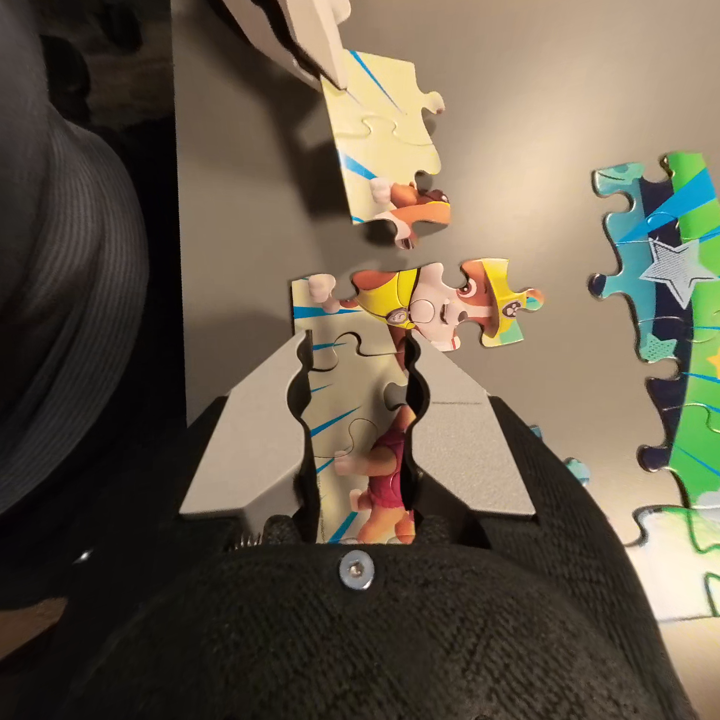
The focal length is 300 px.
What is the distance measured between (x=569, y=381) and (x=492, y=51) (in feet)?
0.66

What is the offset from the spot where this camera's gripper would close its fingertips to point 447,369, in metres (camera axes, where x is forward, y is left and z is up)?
(-0.048, -0.031, -0.017)

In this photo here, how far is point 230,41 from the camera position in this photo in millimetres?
191

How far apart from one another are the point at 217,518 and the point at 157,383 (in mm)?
206

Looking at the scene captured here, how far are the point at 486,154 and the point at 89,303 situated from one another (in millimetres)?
260

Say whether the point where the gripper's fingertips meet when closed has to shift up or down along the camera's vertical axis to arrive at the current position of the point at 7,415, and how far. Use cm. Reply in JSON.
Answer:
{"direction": "down", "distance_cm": 4.5}

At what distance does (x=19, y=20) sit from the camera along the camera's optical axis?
0.509 ft

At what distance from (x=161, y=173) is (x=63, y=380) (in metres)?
0.20

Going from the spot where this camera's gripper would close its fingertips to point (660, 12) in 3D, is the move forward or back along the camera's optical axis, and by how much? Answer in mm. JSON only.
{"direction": "forward", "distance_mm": 27}

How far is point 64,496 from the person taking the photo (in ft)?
0.70

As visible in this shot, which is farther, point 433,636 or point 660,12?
point 660,12

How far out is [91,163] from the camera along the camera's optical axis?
0.23 m

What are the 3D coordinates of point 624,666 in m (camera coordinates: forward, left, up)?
(0.043, -0.037, -0.043)

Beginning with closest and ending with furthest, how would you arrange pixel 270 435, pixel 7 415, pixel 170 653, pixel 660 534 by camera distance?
pixel 170 653 → pixel 270 435 → pixel 660 534 → pixel 7 415

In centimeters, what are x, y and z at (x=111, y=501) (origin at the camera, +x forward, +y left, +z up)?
(23.3, 19.1, -10.9)

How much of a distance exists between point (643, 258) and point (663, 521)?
12.9cm

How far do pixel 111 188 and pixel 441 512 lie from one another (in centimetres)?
31.1

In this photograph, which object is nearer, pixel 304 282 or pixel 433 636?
pixel 433 636

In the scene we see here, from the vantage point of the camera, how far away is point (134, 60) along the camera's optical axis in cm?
103.3

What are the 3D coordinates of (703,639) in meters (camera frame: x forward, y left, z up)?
(0.130, -0.148, -0.121)

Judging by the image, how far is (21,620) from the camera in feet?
0.84

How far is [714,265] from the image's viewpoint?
0.16m

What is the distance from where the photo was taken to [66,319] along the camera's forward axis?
184 mm

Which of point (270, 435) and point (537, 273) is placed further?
point (537, 273)

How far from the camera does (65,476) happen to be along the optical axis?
0.690ft

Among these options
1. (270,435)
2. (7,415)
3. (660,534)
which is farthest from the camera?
(7,415)

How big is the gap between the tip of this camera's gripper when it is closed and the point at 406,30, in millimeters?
195
